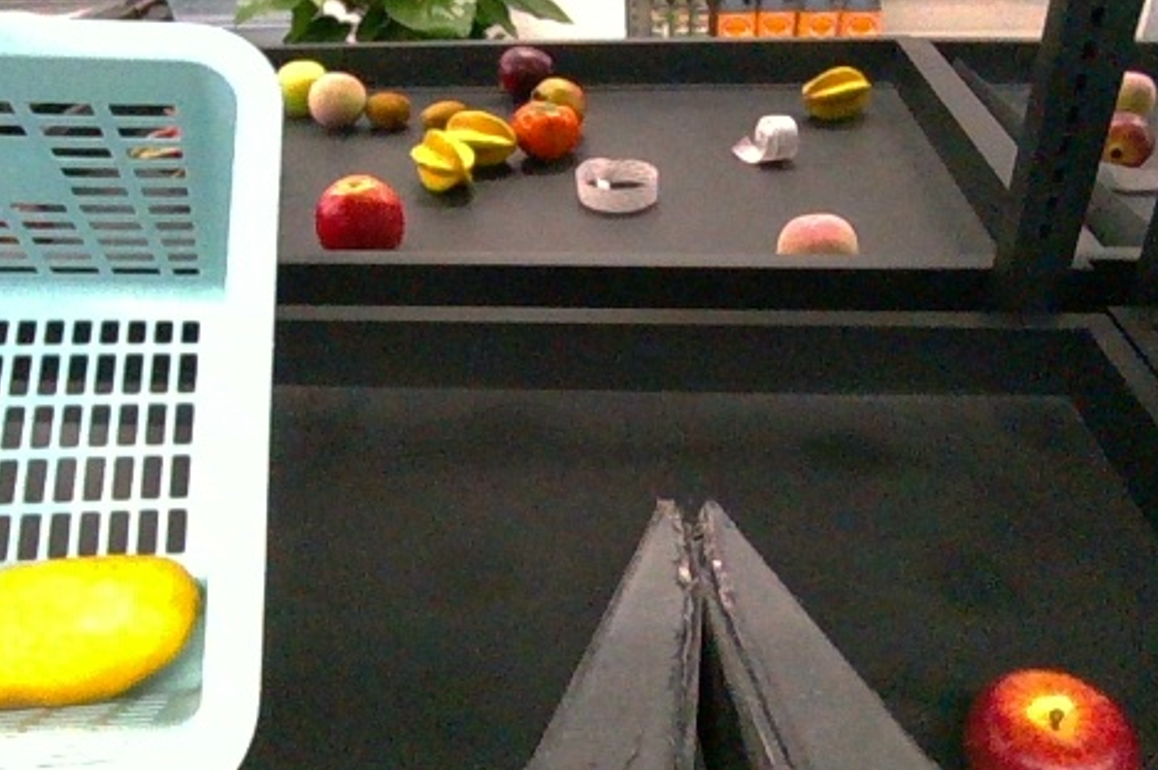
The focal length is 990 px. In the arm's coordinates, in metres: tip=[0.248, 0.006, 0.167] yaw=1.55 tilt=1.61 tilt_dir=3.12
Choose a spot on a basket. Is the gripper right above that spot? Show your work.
Basket: at (35, 196)
Going straight down, the gripper lands: below the picture
Offset right in the picture ≈ -0.261 m
Offset up in the picture ≈ 0.339 m
Picture right, in the arm's axes = (cos(yaw), sin(yaw)) = (cos(1.55), sin(1.55)) = (0.021, 1.000)
Picture up, in the arm's axes = (-sin(yaw), cos(yaw)) = (-1.000, 0.021)
Move = offset right × picture right + offset up × picture up = -0.261 × (0.021, 1.000) + 0.339 × (-1.000, 0.021) = (-0.344, -0.254) m
New position = tip + move = (0.248, 0.006) + (-0.344, -0.254) = (-0.096, -0.248) m
Distance to move = √((-0.344)² + (-0.254)²) = 0.428 m
Lined up (within 0.02 m)? 0.428 ≥ 0.02, so no
